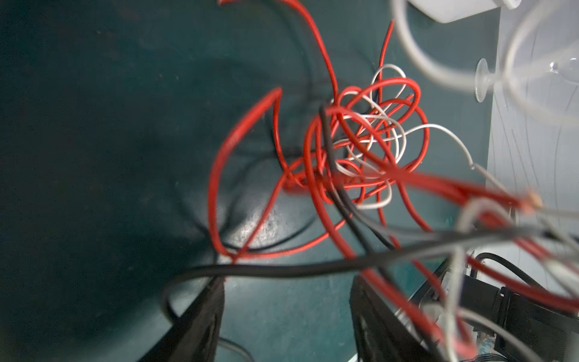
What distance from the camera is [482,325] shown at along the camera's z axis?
0.876 feet

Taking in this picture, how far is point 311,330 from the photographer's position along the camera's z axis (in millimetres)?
168

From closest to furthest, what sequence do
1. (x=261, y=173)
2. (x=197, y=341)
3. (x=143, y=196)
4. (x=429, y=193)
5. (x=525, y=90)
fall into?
(x=197, y=341)
(x=143, y=196)
(x=261, y=173)
(x=429, y=193)
(x=525, y=90)

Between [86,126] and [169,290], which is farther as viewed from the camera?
[169,290]

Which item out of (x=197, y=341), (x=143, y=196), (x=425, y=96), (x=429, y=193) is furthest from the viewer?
(x=429, y=193)

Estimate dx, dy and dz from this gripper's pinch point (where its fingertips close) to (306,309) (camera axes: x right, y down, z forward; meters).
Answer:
(0.018, 0.050, 0.067)

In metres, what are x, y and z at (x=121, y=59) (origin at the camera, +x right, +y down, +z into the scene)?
(-0.067, -0.044, 0.084)

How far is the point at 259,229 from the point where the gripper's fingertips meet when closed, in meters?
0.04

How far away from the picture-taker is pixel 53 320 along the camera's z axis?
0.08 m

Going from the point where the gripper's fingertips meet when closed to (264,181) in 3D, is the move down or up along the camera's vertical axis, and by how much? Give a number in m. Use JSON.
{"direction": "up", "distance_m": 0.046}

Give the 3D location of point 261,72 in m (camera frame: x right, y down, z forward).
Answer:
(-0.014, -0.056, 0.120)

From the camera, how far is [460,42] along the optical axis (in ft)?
0.96

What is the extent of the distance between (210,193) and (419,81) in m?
0.26

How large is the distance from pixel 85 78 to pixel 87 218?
0.169 feet

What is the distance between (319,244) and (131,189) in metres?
0.13

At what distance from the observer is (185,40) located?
9.6cm

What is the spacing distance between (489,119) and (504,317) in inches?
13.89

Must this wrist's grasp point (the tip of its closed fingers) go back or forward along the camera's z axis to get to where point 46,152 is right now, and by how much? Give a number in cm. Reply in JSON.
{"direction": "back", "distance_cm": 2.0}

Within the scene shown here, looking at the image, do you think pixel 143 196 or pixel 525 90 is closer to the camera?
pixel 143 196

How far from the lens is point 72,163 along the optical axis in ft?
0.26

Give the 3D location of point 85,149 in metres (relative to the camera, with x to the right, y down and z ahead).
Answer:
(-0.079, -0.009, 0.080)

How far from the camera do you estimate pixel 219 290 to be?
0.09 meters

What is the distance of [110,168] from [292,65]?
0.367ft

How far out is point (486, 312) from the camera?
0.27 metres

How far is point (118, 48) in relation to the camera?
0.08m

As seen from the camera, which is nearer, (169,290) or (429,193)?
(169,290)

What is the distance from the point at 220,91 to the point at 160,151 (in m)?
0.04
